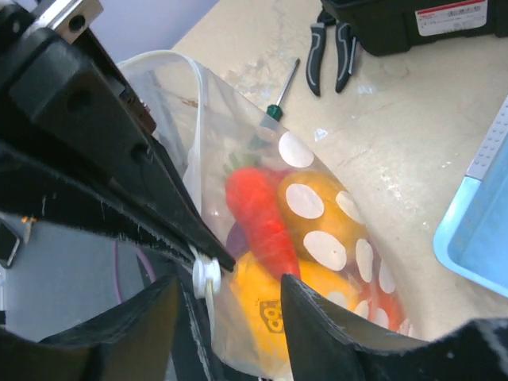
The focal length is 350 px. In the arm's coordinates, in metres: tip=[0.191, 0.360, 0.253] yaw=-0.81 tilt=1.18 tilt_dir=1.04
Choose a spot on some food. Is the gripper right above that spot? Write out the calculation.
Food: at (250, 190)
Going straight down, the gripper lands at: (264, 286)
Gap right in the image ≈ -0.008 m
Gap up in the image ≈ 0.053 m
Image right, in the arm's axes = (cos(yaw), sin(yaw)) = (cos(-0.81), sin(-0.81)) = (0.689, -0.724)
Image up, in the arm's axes = (-sin(yaw), cos(yaw)) = (0.724, 0.689)
Move = gap right * image right + gap up * image up = -0.008 * (0.689, -0.724) + 0.053 * (0.724, 0.689) = (0.033, 0.042) m
New position = tip + move = (0.191, 0.360) + (0.033, 0.042) = (0.224, 0.402) m
Length of the move = sqrt(0.033^2 + 0.042^2) = 0.053 m
Lined up (within 0.02 m)? 0.053 >= 0.02, so no
